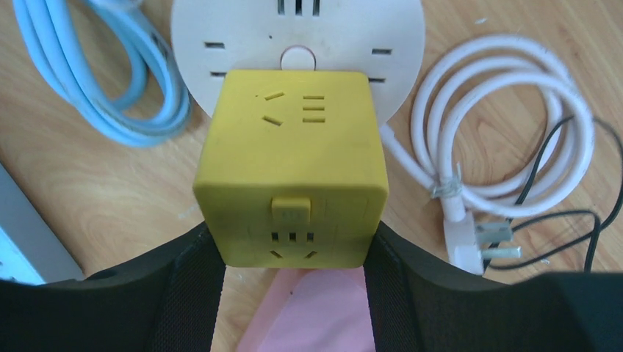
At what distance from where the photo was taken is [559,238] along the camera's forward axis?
213 millimetres

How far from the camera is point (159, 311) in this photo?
76 mm

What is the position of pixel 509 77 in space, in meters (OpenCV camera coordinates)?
(0.115, -0.055, 0.179)

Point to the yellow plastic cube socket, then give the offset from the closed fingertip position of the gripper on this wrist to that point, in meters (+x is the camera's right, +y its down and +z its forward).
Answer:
(292,177), offset (0.001, -0.019, -0.058)

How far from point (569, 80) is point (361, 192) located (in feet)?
0.59

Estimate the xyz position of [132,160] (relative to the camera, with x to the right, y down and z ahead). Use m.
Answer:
(-0.101, -0.008, 0.180)

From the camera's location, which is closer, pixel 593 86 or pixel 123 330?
pixel 123 330

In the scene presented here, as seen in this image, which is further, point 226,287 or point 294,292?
point 226,287

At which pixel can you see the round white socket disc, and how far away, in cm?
(297, 44), 12.0 cm

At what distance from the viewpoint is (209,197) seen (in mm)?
93

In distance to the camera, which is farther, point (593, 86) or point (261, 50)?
point (593, 86)

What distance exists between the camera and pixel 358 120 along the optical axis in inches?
4.18

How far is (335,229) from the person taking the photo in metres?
0.11

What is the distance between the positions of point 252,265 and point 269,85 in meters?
0.07

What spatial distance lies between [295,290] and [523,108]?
171mm

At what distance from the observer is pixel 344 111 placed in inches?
4.29

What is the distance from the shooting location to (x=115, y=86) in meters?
0.17

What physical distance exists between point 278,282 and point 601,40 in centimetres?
23.4

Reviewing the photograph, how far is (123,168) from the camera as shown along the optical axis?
7.10 inches
